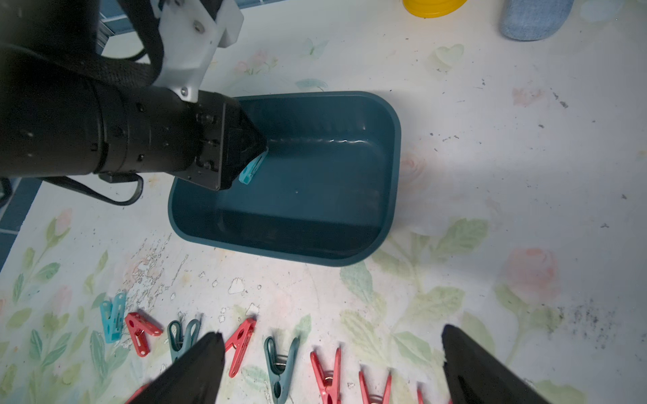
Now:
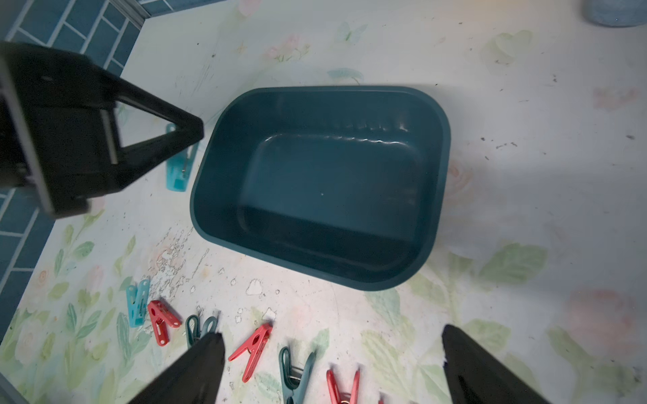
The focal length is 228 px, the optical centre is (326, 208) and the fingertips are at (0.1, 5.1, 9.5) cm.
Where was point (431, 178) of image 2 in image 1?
[388, 169]
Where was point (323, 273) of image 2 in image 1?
[303, 262]
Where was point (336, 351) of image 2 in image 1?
[318, 333]
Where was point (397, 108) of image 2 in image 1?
[357, 111]
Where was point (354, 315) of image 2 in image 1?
[333, 298]
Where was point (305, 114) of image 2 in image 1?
[276, 120]
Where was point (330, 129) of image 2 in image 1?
[301, 133]
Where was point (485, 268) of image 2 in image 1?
[441, 242]
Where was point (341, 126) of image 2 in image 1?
[310, 129]
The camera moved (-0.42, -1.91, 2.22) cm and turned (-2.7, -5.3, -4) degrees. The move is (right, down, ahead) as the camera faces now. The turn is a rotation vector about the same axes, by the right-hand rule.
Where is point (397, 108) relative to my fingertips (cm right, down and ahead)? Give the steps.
In image 1: (357, 111)
Lens distortion: small
Without the rotation = (357, 111) rotated by (2.7, 5.3, 4) degrees = (387, 99)
Shift in x = 387 − 397 = -10 px
Pixels from centre = 387 − 326 = 61 px
Depth = (focal length × move right − pixels from centre × move ahead) ÷ shift = (228 × (-0.42) − 61 × 2.22) ÷ (-10) = (-95.76 − 135.42) ÷ (-10) = -231.18 ÷ (-10) = 23.1 cm
Right of the camera ≈ 7.2 cm
Down from the camera ≈ -9.5 cm
Offset = (right, down, depth) − fingertips = (7.2, -9.5, 23.1) − (0.1, 5.1, 9.5) = (7.1, -14.6, 13.6) cm
Between the fingers? no
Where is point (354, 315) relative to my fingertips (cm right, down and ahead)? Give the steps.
In image 1: (333, 298)
Lens distortion: small
Without the rotation = (333, 298) rotated by (2.7, 5.3, 4) degrees = (348, 287)
Shift in y = 287 − 315 = -28 px
Pixels from centre = 287 − 208 = 79 px
Depth = (focal length × move down − pixels from centre × move ahead) ÷ shift = (228 × (-1.91) − 79 × 2.22) ÷ (-28) = (-435.48 − 175.38) ÷ (-28) = -610.86 ÷ (-28) = 21.8 cm
Right of the camera ≈ 2.7 cm
Down from the camera ≈ 9.6 cm
Offset = (right, down, depth) − fingertips = (2.7, 9.6, 21.8) − (0.1, 5.1, 9.5) = (2.6, 4.5, 12.3) cm
Between the fingers? no
